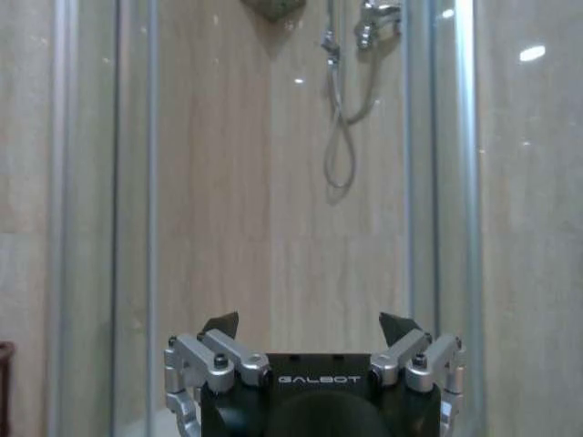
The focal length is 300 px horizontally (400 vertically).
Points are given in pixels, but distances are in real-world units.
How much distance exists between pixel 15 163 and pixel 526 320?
1389 mm

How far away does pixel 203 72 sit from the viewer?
1.185 m

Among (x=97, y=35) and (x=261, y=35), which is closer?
(x=97, y=35)

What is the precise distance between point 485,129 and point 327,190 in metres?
0.575

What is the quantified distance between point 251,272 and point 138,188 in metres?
0.817

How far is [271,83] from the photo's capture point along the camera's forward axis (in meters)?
1.464

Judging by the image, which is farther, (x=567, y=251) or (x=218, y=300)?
(x=218, y=300)

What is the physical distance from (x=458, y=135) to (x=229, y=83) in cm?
90.5

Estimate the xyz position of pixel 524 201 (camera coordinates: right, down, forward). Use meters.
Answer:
(0.646, -0.043, 0.826)

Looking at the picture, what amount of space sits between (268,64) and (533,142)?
110.2 centimetres

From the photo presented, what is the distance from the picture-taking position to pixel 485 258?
2.868 feet

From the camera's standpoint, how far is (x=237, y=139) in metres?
1.301

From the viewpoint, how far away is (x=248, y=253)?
4.360 ft

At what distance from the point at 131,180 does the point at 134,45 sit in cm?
19.9

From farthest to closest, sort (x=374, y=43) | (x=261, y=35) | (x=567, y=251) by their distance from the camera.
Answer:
(x=261, y=35) → (x=374, y=43) → (x=567, y=251)

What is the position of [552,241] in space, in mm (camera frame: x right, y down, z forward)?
(690, 40, 786)

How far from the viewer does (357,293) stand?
1.132 m

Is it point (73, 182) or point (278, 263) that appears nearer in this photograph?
point (73, 182)

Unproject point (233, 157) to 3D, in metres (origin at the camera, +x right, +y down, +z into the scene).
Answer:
(-0.264, -0.212, 1.286)

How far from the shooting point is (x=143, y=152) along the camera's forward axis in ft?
1.822

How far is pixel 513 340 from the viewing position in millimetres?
830

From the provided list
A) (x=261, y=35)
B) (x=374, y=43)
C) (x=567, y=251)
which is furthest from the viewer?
(x=261, y=35)

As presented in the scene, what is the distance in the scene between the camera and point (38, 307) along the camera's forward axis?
30.35 inches
